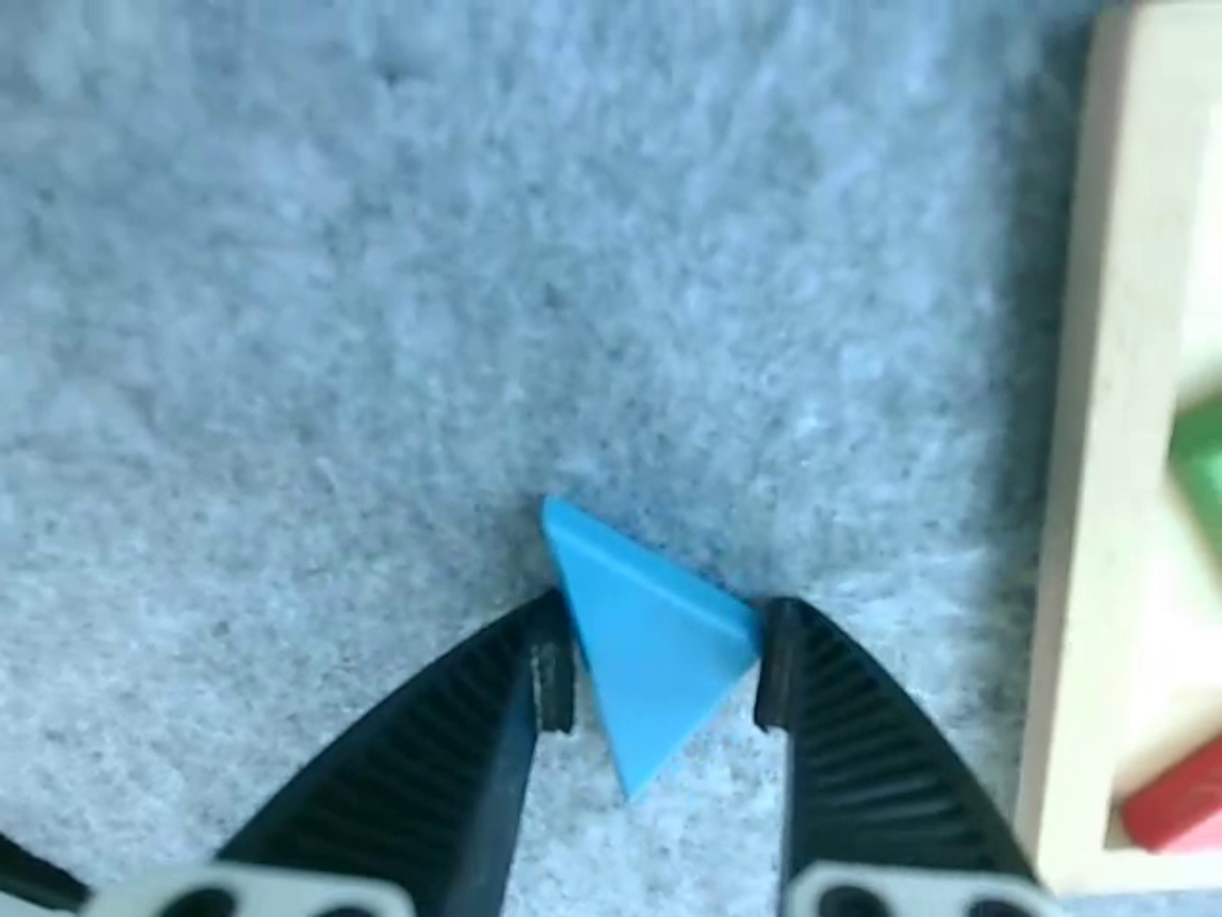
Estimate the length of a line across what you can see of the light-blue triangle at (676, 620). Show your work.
Actual size: about 2.2 cm
Endpoints: (583, 649), (741, 600)
Size in the image = sqrt((741 - 583)^2 + (649 - 600)^2) = 165 px
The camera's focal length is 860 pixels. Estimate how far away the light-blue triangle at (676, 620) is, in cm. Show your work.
Distance = focal length * actual size / size in the image = 860 * 2.2 / 165 = 11.5 cm
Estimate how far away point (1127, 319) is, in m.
0.091
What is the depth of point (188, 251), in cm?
9.9
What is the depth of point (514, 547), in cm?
11.5
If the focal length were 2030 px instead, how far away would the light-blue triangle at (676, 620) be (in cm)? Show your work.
Distance = focal length * actual size / size in the image = 2030 * 2.2 / 165 = 27.1 cm
